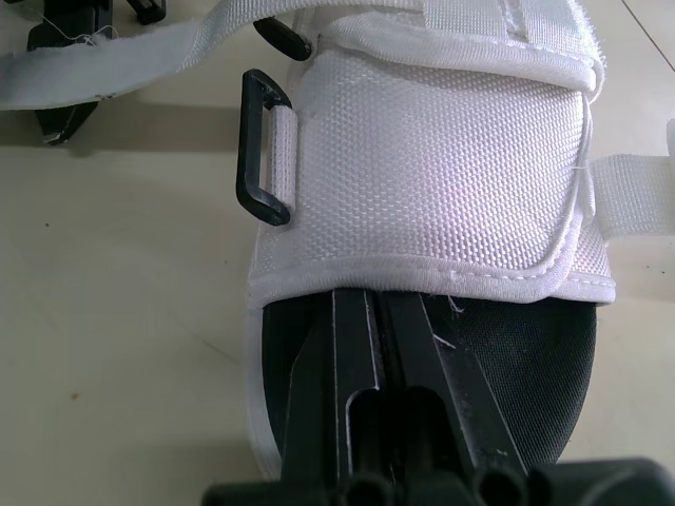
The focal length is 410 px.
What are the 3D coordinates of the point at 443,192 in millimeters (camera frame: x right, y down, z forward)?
(22, -13, 87)

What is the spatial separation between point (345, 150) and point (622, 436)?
13.2cm

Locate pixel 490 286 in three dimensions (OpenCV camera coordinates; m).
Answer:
(0.030, 0.006, 0.081)

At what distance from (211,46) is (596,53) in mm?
103

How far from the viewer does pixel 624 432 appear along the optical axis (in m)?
0.14

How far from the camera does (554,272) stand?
88mm

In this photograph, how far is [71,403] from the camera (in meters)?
0.10

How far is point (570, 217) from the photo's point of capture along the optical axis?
97mm

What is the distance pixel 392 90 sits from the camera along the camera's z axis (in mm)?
94

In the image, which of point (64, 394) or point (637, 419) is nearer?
point (64, 394)

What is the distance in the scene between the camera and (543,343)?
10.3 cm

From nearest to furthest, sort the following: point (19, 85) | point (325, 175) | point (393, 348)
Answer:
point (393, 348)
point (325, 175)
point (19, 85)

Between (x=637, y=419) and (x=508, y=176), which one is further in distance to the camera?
(x=637, y=419)

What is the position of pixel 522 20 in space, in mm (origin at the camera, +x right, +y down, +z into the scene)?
(45, -57, 99)

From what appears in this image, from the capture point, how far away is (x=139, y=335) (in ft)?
0.35

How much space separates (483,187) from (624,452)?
0.354 feet

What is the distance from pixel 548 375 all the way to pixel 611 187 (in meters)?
0.06

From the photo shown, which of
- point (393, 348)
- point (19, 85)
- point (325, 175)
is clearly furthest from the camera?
point (19, 85)

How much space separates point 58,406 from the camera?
0.314 feet

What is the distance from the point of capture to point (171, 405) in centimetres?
10.2

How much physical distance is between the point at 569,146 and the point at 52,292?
13.8 centimetres

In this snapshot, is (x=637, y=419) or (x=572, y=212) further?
(x=637, y=419)

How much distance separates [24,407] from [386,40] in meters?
0.12
